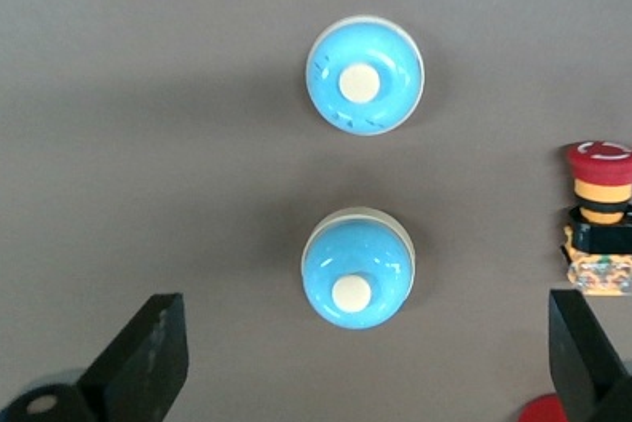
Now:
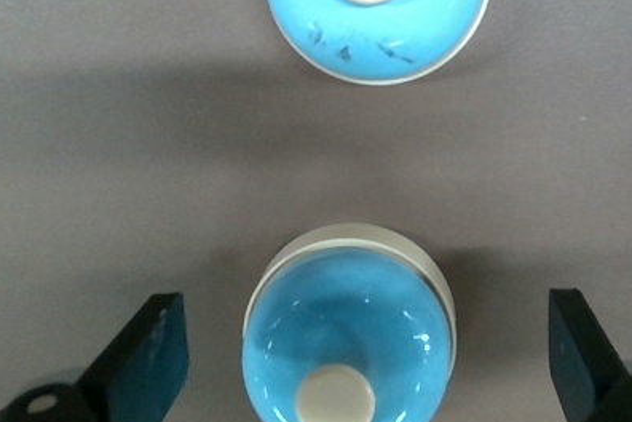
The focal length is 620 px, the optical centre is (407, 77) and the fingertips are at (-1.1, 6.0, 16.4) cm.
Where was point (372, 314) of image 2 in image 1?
[370, 252]
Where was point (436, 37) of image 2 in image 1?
[395, 113]
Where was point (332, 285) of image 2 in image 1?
[349, 238]
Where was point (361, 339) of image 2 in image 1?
[365, 263]
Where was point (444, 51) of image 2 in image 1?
[399, 119]
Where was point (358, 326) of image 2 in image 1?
[363, 257]
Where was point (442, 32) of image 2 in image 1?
[398, 111]
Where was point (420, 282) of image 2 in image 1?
[395, 237]
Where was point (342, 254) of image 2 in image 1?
[354, 223]
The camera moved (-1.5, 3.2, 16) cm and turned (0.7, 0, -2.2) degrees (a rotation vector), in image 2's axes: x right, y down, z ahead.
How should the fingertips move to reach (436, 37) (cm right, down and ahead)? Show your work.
Same point in image 1: (395, 113)
Lens distortion: small
Without the rotation = (395, 113) rotated by (-0.7, 0, 2.2) degrees = (393, 120)
Parallax in y = 120 - 37 = 83 px
Pixels from centre = 120 - 77 = 43 px
Depth = (focal length * move down - pixels from centre * move ahead) / parallax = (620 * 3.2 - 43 * 16) / 83 = (1984 - 688) / 83 = 1296 / 83 = 15.6 cm
Right of the camera = (x - centre x) * depth / focal length = (436 - 407) * 15.6 / 620 = 0.7 cm
Down from the camera = (y - centre y) * depth / focal length = (37 - 77) * 15.6 / 620 = -1.0 cm
From the fingertips = (right, down, depth) - fingertips = (0.7, -1.0, 15.6) - (-1.1, 6.0, 16.4) = (1.8, -7.0, -0.8) cm
Between the fingers? no
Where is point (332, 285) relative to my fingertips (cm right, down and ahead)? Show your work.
Same point in image 1: (349, 238)
Lens distortion: small
Without the rotation = (349, 238) rotated by (-0.7, 0, 2.2) degrees = (343, 244)
Parallax in y = 244 - 285 = -41 px
Pixels from centre = 244 - 77 = 167 px
Depth = (focal length * move down - pixels from centre * move ahead) / parallax = (620 * 3.2 - 167 * 16) / (-41) = (1984 - 2672) / (-41) = -688 / (-41) = 16.8 cm
Right of the camera = (x - centre x) * depth / focal length = (332 - 407) * 16.8 / 620 = -2.0 cm
Down from the camera = (y - centre y) * depth / focal length = (285 - 77) * 16.8 / 620 = 5.6 cm
From the fingertips = (right, down, depth) - fingertips = (-2.0, 5.6, 16.8) - (-1.1, 6.0, 16.4) = (-0.9, -0.4, 0.4) cm
Between the fingers? yes
